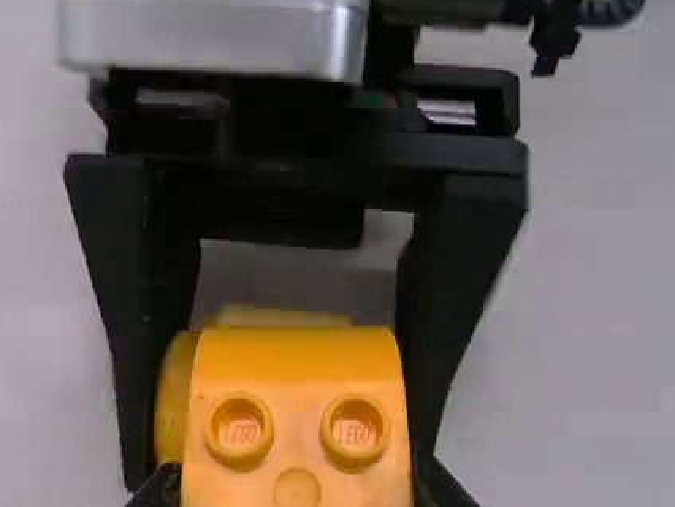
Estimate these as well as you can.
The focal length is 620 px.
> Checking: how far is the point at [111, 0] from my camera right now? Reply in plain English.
About 9 centimetres from the camera.
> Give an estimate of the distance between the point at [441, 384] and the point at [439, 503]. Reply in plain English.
Straight line: 6 centimetres.
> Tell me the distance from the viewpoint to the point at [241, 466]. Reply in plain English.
The camera is 8 centimetres from the point at [241, 466].
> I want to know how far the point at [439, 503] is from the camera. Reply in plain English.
Close to 8 centimetres.
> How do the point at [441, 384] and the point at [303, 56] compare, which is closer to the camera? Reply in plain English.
the point at [303, 56]
